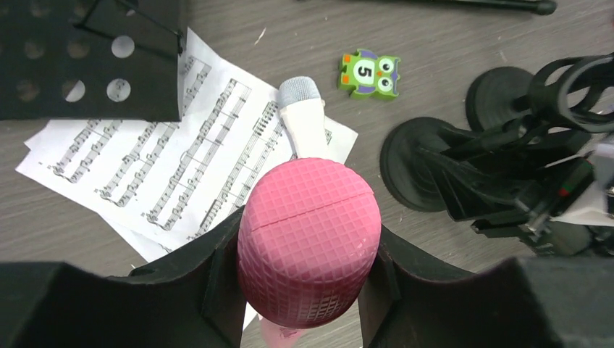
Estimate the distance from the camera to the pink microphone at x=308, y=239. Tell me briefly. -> About 0.080 m from the camera.
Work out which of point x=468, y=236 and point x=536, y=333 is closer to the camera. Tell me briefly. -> Should be point x=536, y=333.
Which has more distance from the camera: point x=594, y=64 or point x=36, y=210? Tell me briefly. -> Farther: point x=36, y=210
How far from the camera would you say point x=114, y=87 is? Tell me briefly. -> 0.283 m.
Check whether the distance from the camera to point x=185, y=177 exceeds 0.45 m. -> No
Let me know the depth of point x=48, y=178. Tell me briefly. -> That's 0.313 m.
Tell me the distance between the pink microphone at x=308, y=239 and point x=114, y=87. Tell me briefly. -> ~0.286 m
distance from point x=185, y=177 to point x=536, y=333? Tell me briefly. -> I get 0.340 m.
